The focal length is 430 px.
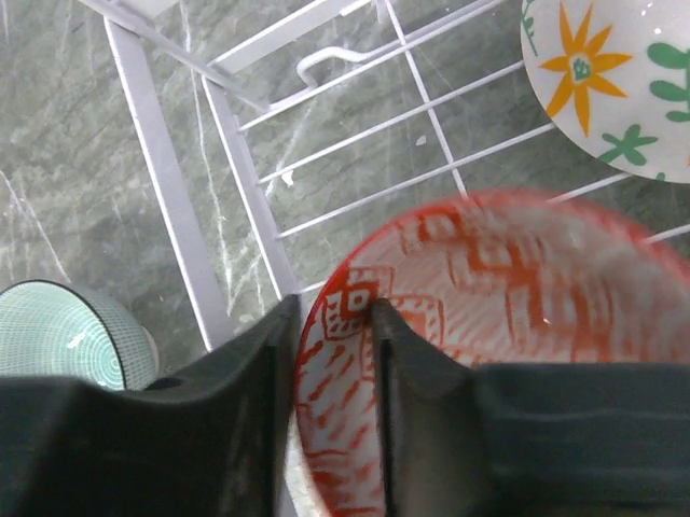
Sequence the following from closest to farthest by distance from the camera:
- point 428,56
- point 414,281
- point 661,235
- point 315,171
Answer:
point 414,281, point 661,235, point 428,56, point 315,171

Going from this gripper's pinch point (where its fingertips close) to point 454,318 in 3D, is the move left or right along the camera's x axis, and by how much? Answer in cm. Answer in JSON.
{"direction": "right", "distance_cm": 3.7}

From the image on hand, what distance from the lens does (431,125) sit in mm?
217

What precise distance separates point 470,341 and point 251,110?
183 millimetres

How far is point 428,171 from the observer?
218 millimetres

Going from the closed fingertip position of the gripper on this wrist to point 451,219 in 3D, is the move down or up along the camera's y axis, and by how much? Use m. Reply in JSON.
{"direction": "up", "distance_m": 0.028}

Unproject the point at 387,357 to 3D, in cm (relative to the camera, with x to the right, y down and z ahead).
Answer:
(0.8, 2.3, 9.5)

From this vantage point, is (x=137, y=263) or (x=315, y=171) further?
(x=137, y=263)

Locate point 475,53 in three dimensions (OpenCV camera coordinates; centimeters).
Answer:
(6.1, -10.0, 20.8)

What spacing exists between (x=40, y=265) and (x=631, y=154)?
1.177 ft

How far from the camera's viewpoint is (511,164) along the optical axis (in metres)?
0.206

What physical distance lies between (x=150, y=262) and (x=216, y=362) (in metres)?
0.216

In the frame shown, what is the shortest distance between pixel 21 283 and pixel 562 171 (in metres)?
0.284

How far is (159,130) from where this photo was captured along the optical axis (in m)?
0.143

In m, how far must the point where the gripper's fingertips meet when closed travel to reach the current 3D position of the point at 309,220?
0.098

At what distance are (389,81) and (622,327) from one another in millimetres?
160

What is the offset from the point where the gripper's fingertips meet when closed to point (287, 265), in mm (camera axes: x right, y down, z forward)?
(-26, -12, 41)

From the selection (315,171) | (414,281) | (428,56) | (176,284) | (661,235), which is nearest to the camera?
(414,281)

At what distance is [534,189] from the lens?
203mm

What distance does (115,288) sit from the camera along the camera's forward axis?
0.920ft

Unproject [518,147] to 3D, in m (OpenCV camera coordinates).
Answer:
(0.080, -0.053, 0.204)

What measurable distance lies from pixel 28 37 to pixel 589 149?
0.364m

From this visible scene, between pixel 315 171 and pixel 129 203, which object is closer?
pixel 315 171

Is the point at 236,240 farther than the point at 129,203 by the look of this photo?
No

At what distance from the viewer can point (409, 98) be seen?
8.63 inches

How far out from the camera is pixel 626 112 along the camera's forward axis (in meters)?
0.137

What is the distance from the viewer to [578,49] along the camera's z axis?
13.5 cm
